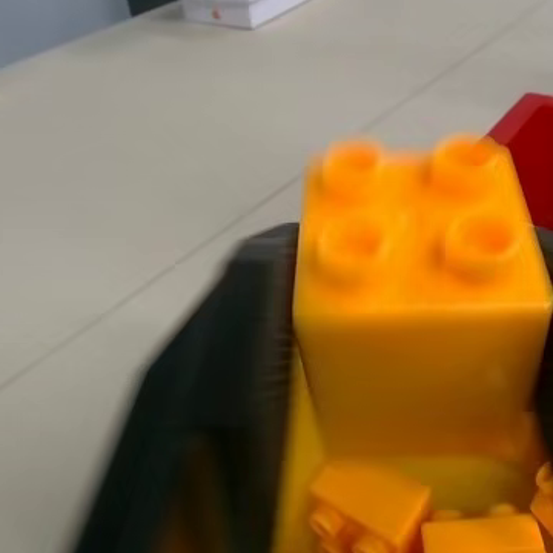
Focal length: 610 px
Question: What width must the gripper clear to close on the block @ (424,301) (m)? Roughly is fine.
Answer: 0.03 m.

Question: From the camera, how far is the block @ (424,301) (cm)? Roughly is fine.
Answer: 7 cm.

